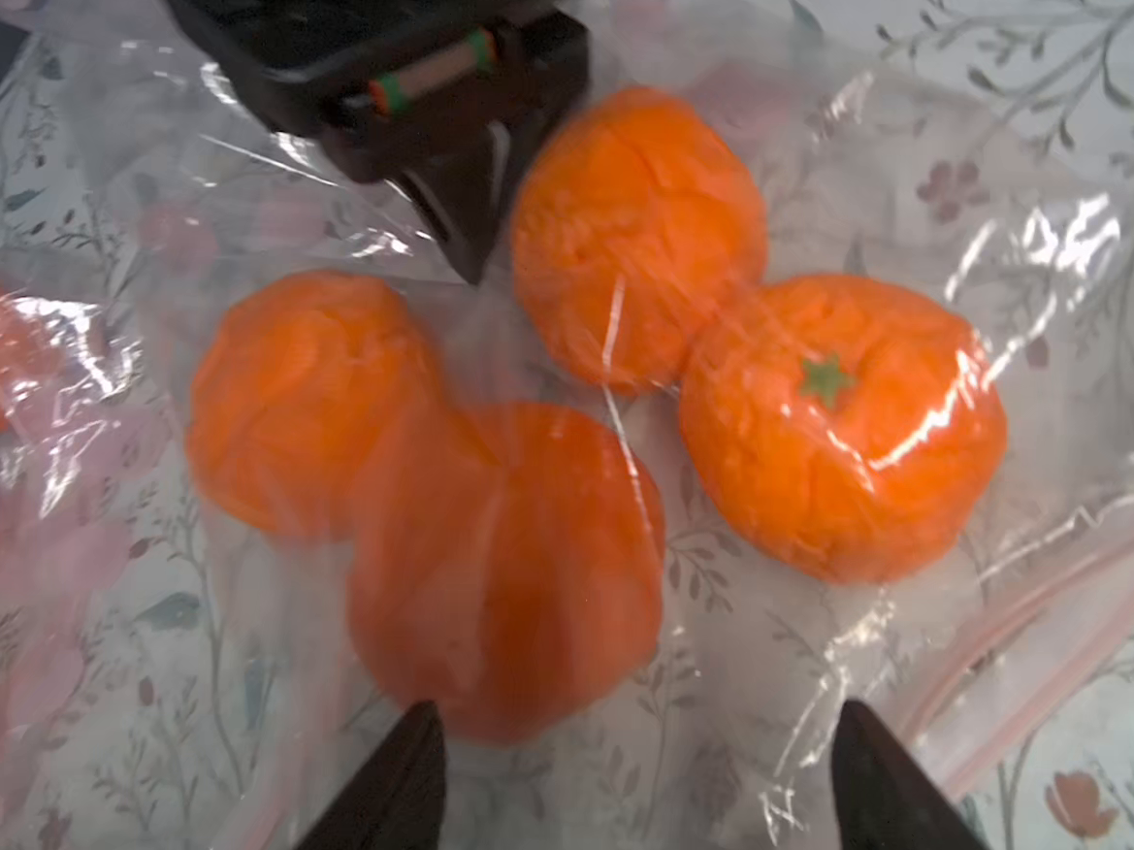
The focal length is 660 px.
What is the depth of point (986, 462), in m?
0.13
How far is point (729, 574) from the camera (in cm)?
17.3
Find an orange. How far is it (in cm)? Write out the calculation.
Position in the image: (842, 423)
Edges: (700, 340), (976, 501)
Apparent size = √((976 - 700)² + (501 - 340)²) = 320 px
Physical size ≈ 6.3 cm
Distance from the camera = focal length · physical size / apparent size = 660 · 6.3 / 320 = 13.0 cm
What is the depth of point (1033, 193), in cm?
18.2
